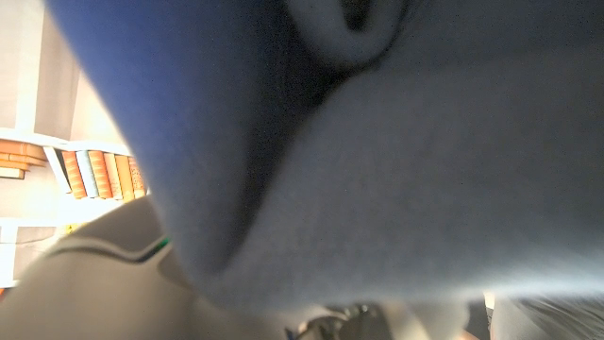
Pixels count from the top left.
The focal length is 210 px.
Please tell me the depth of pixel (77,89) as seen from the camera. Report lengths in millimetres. 345 millimetres
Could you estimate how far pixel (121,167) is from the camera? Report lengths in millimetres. 436 millimetres
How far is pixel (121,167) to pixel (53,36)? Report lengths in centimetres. 21.6 centimetres
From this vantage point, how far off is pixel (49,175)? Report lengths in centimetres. 37.3 centimetres
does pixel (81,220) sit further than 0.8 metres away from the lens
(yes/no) no
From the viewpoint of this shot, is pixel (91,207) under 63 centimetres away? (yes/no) yes
